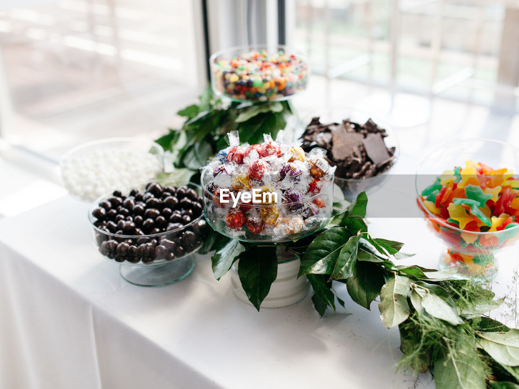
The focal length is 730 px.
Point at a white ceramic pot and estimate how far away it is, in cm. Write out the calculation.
Position in the image: (279, 286)
Endpoints: (233, 287), (310, 284)
Apparent span = √((310 - 233)² + (287 - 284)²) = 77 px
Physical span ≈ 11.1 cm
Distance from the camera = focal length · physical span / apparent span = 730 · 11.1 / 77 = 105.2 cm
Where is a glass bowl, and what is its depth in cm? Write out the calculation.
Position in the image: (471, 240)
Endpoints: (465, 271), (486, 139)
Apparent span = √((486 - 465)² + (271 - 139)²) = 134 px
Physical span ≈ 19.8 cm
Distance from the camera = focal length · physical span / apparent span = 730 · 19.8 / 134 = 107.9 cm
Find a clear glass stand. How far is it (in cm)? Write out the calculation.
Position in the image: (158, 272)
Endpoints: (122, 278), (193, 267)
Apparent span = √((193 - 122)² + (278 - 267)²) = 72 px
Physical span ≈ 11.0 cm
Distance from the camera = focal length · physical span / apparent span = 730 · 11.0 / 72 = 111.5 cm
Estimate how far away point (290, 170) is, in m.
0.97
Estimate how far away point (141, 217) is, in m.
1.08
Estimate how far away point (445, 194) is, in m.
1.05
